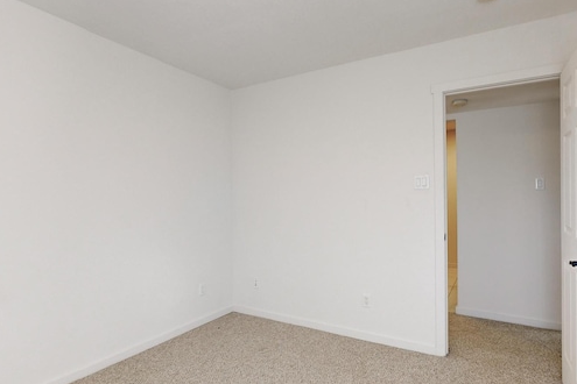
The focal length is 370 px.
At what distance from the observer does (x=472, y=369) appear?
277 centimetres

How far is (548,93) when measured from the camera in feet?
12.0

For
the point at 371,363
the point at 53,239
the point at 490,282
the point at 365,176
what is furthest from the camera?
the point at 490,282

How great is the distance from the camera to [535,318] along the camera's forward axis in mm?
3891

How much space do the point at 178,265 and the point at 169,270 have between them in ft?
0.38

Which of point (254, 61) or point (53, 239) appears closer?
point (53, 239)

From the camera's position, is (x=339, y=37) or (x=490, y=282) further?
(x=490, y=282)

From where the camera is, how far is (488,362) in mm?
2890

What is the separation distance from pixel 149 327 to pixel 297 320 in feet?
4.71

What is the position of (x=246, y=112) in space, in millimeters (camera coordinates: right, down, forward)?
(-474, -883, 4057)

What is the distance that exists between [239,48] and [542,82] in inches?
92.9

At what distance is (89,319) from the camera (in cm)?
261

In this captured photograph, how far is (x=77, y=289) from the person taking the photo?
2539 mm

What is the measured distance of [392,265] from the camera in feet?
10.7

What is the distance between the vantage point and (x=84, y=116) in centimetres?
262

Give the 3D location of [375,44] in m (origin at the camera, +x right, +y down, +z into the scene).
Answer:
(0.70, -1.20, 3.07)

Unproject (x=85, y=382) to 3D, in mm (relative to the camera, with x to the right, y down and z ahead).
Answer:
(-1423, 1335, 2459)

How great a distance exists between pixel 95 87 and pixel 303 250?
2.35 metres

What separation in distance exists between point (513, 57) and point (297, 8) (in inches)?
64.5

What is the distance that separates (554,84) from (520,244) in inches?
65.7

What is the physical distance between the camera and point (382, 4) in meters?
2.44

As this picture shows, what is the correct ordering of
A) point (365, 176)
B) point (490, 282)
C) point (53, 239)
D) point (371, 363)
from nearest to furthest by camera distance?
point (53, 239) → point (371, 363) → point (365, 176) → point (490, 282)

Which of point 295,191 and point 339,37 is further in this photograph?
point 295,191
